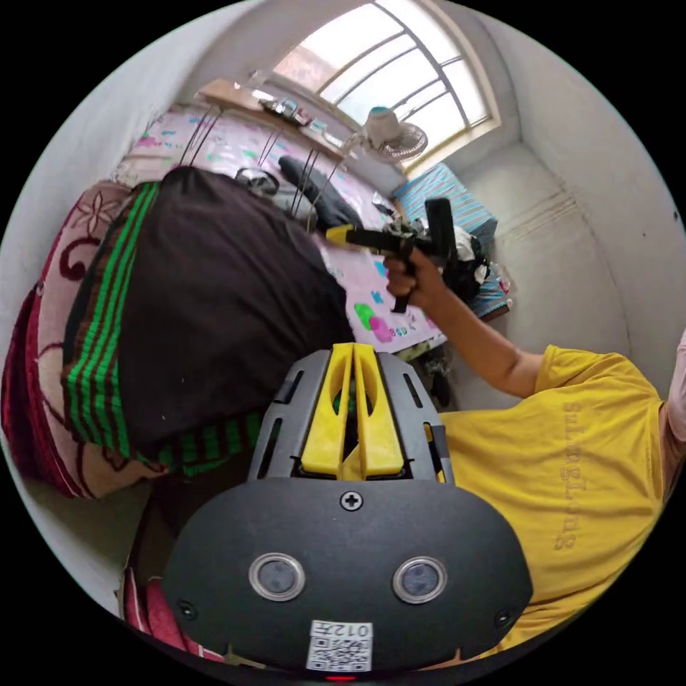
When you look at this photo, can you tell me which of the two, the surface at 373,261 or the surface at 308,449, is positioned farther away from the camera that took it?
Answer: surface at 373,261
What's the length of the vector from the surface at 348,178 to the surface at 477,211 in feet?
Answer: 5.7
what is distance of the surface at 379,212 to the camera
Use feet.
Answer: 6.7
Estimate the true distance between the surface at 330,523 and the surface at 308,449. Use feet.
Answer: 0.1
Checking: how far is the surface at 477,211 from my camera right now in feet?
Answer: 6.5
how far away is the surface at 348,178 from the camera in this shot
Use feet.
Answer: 6.3
Guess how far the surface at 375,205 is from the lens. Use feet.
Answer: 6.7
Could you tell me how far apart the surface at 375,205 and the surface at 373,261 really are in feet?
Answer: 4.3
